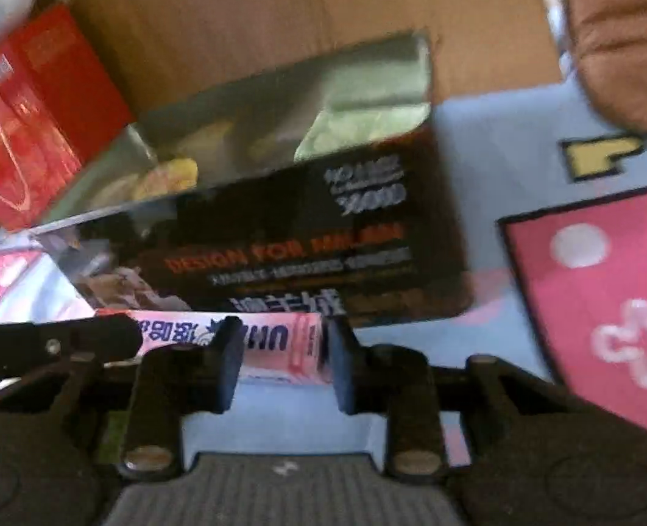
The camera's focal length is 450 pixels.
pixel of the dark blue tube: dark blue tube not visible
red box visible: yes
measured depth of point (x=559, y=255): 17.7 centimetres
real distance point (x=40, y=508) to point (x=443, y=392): 7.4 centimetres
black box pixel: (x=294, y=219)
